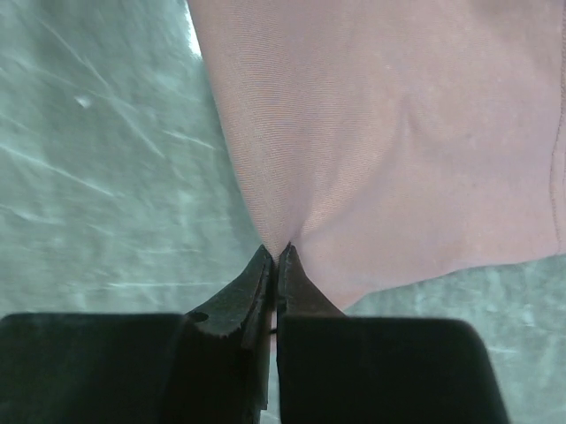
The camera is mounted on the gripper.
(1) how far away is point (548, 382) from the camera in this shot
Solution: Looks like 9.4in.
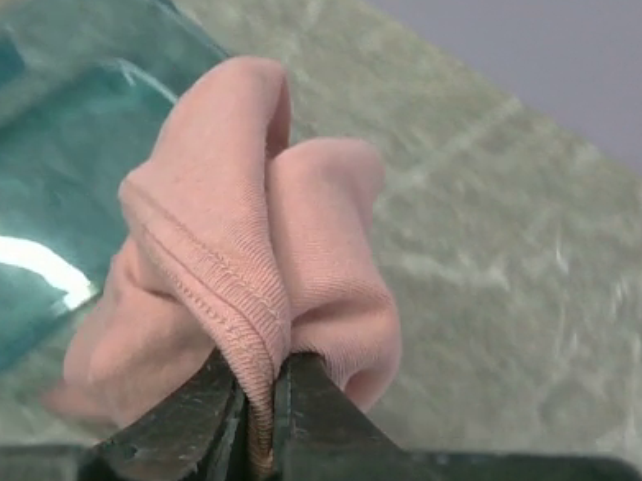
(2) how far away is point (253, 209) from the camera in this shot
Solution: Looks like 5.4in.
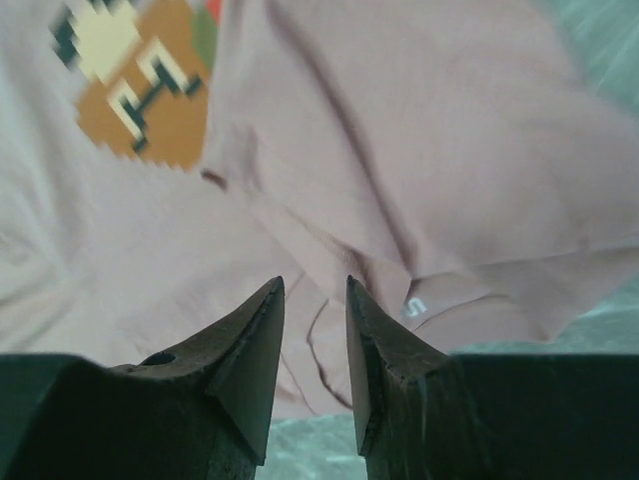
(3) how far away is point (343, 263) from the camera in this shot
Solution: Looks like 9.3in.
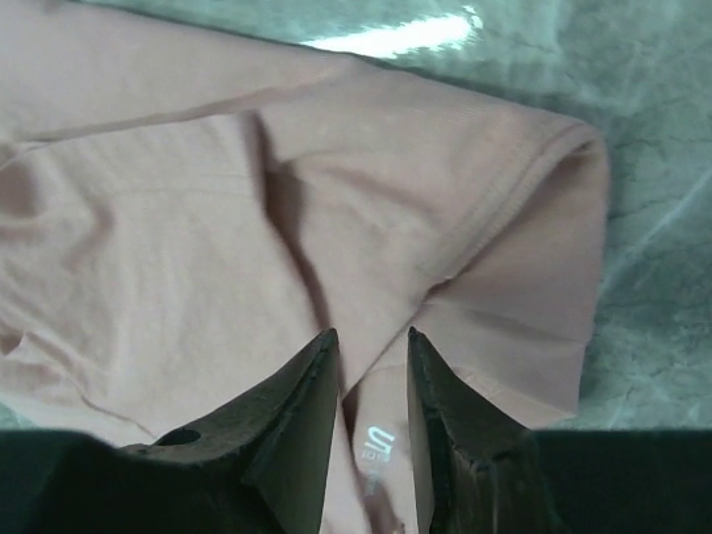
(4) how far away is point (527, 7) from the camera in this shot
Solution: Looks like 4.9in.
